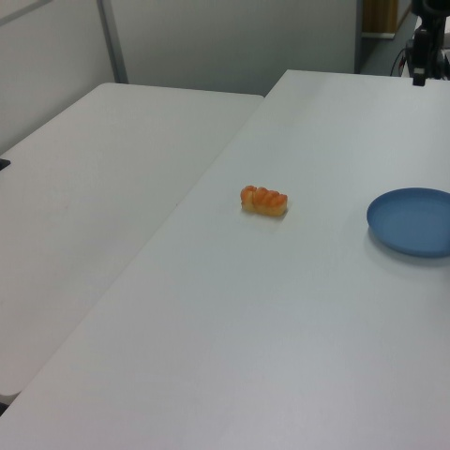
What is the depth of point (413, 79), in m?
1.009
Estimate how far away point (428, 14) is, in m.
0.954
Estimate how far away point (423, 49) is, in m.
0.957
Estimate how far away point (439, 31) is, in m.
0.980
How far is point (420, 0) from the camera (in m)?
0.952
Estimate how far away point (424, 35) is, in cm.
94.7
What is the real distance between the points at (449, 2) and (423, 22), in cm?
5.0
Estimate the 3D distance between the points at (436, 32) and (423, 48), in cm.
5.2
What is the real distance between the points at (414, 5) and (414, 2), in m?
0.004
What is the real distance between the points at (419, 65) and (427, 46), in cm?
3.3
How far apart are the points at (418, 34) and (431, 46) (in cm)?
4.6
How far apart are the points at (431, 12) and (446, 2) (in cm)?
2.7
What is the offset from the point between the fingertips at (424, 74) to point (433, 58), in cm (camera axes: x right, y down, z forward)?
2.3, -3.5, 1.9
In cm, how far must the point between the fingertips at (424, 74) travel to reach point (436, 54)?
5.0
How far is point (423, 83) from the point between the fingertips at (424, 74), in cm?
5.1
